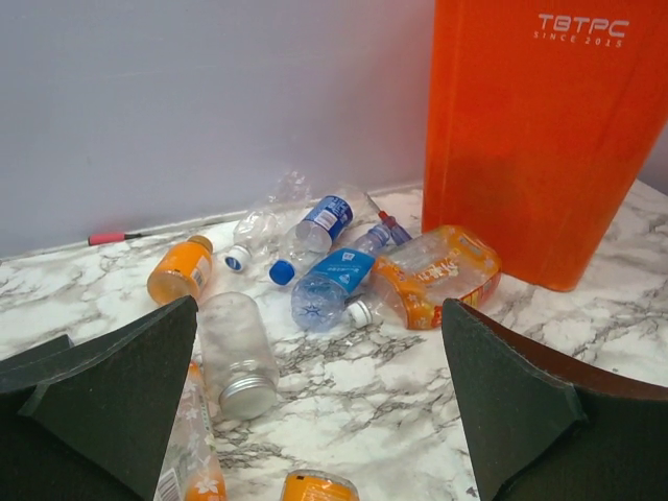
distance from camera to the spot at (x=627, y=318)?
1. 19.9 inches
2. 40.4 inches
1
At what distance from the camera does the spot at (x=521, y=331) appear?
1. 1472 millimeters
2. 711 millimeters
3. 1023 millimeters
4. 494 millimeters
4
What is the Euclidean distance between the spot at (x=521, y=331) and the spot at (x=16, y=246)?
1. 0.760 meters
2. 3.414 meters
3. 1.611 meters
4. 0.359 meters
1
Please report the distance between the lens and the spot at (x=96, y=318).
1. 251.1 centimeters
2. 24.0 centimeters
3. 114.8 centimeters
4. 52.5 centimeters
4
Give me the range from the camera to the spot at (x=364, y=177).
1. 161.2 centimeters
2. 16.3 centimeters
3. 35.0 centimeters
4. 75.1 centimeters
4
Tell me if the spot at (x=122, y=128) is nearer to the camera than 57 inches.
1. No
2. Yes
2
